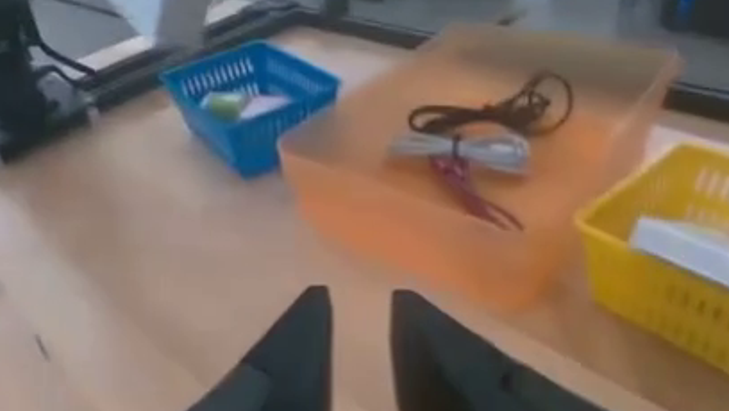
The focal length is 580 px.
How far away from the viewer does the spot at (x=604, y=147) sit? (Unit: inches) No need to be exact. 18 inches
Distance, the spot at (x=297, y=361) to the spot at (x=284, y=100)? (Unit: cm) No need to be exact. 47 centimeters
